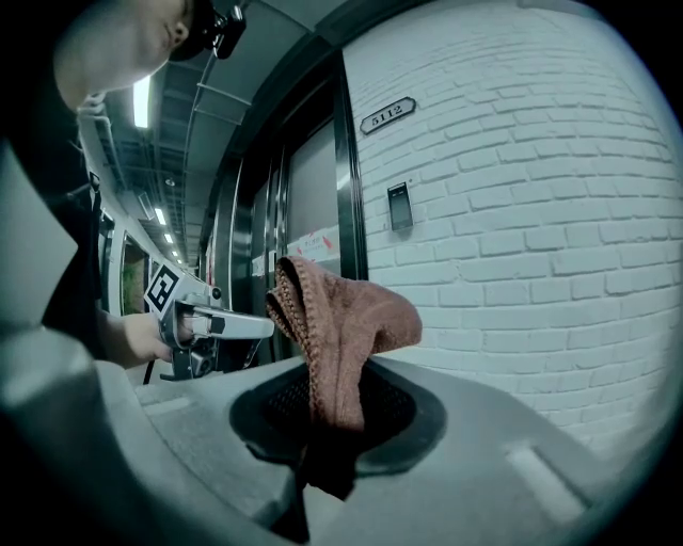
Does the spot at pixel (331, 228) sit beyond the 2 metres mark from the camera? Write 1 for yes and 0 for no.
0
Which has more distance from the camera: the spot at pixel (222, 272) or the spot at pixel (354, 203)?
My answer is the spot at pixel (222, 272).
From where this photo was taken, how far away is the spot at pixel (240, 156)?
Approximately 2.244 metres.
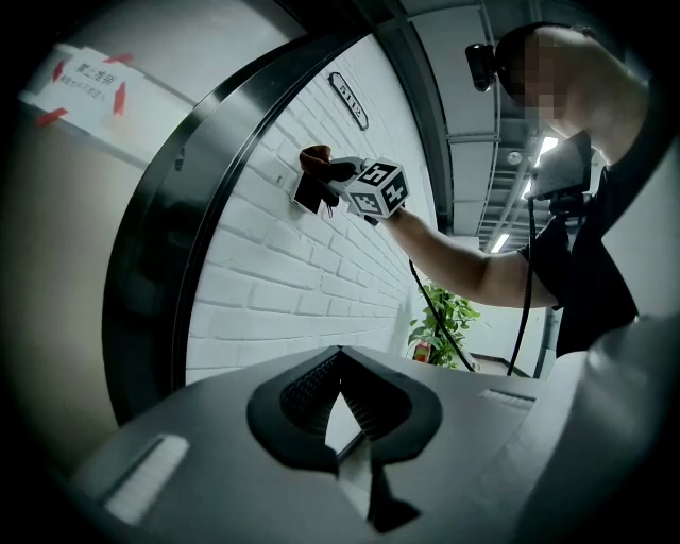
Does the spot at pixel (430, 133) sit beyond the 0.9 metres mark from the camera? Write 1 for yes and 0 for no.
1
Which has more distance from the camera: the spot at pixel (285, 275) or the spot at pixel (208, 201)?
My answer is the spot at pixel (285, 275).
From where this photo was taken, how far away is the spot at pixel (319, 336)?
Approximately 0.468 metres.
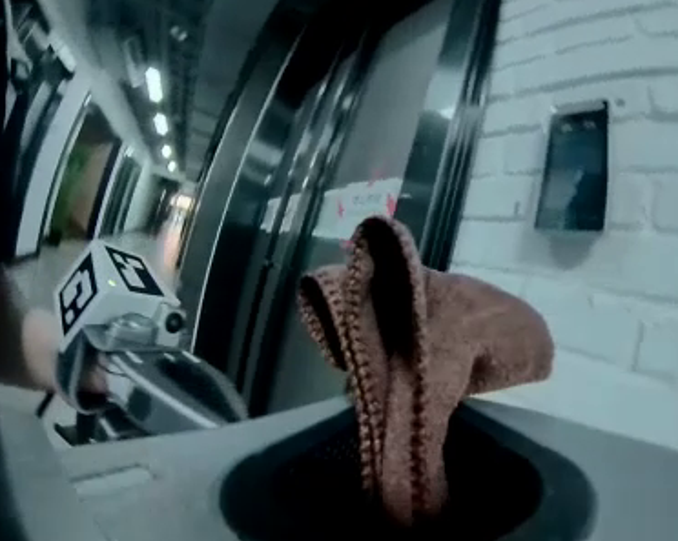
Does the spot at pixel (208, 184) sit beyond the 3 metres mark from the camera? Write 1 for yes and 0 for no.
0
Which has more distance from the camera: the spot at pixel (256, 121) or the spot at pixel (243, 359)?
My answer is the spot at pixel (256, 121).
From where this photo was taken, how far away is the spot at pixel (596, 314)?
Approximately 0.183 metres.
